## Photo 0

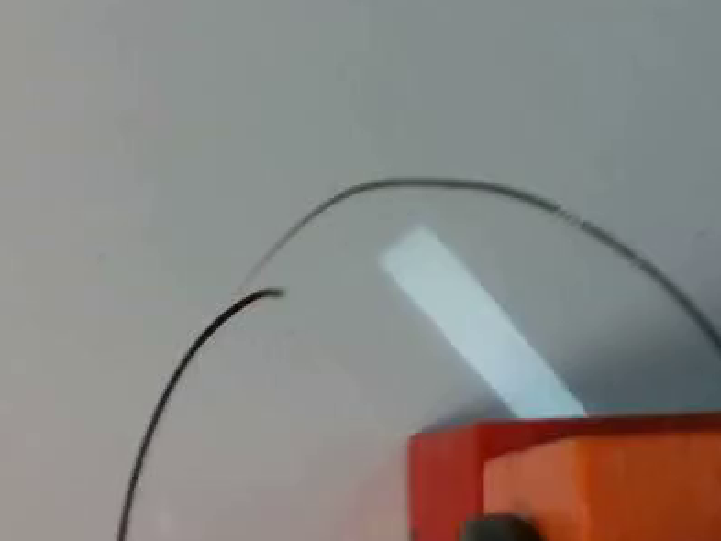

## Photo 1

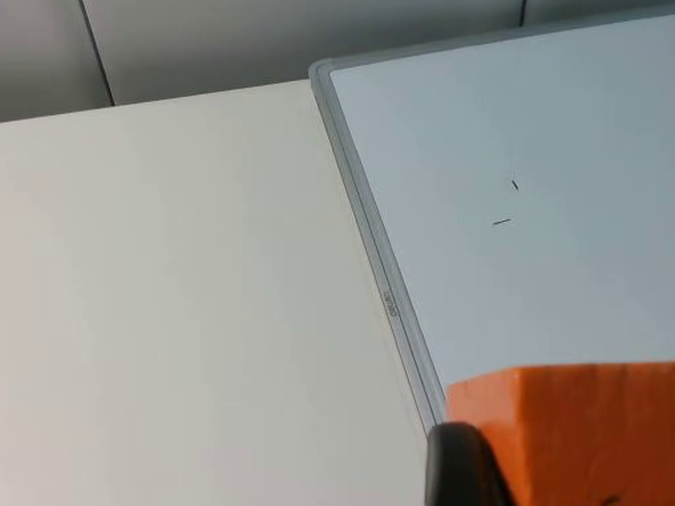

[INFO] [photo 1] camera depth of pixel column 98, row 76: 0.75 meters.
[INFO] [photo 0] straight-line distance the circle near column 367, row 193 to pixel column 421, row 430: 0.05 meters.
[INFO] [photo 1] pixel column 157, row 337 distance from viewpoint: 0.54 meters.
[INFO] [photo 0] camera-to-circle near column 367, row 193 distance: 0.22 meters.
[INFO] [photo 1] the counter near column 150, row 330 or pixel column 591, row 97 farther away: Pixel column 591, row 97.
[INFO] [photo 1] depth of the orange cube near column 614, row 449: 0.10 meters.
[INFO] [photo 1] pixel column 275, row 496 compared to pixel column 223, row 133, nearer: Pixel column 275, row 496.
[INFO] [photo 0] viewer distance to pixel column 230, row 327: 0.21 meters.
